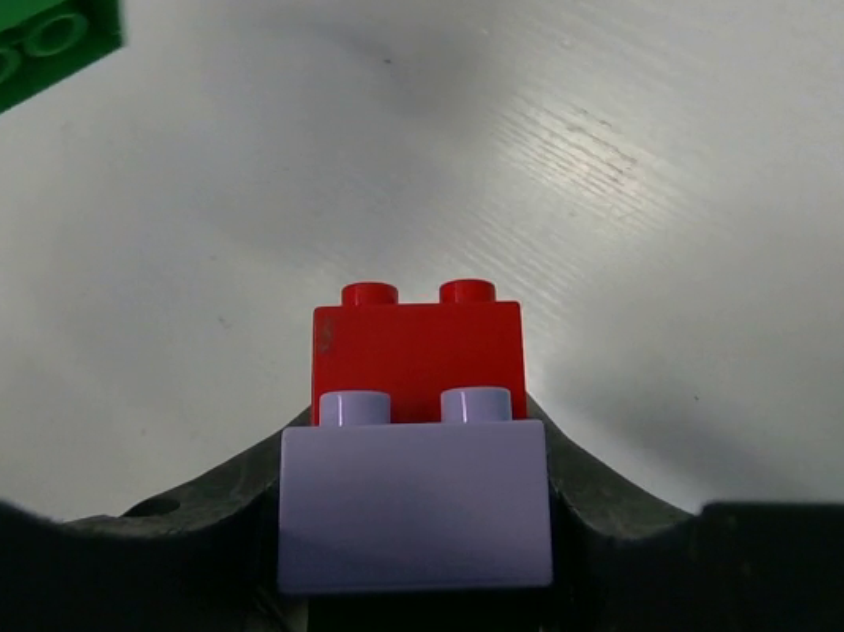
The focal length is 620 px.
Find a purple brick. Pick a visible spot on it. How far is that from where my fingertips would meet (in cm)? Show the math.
Where the fingertips would meet: at (431, 396), depth ≈ 14.9 cm
Purple brick: at (435, 504), depth ≈ 8.3 cm
Forward = object depth - fingertip depth = 8.3 - 14.9 = -6.6 cm
Right of the fingertips ≈ 0.3 cm
Down from the fingertips ≈ 0.6 cm
Total distance = √(forward² + right² + down²) = √((-6.6)² + 0.3² + 0.6²) = 6.6 cm
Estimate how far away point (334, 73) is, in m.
0.249
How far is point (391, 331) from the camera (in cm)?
10.5
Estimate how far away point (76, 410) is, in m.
0.320
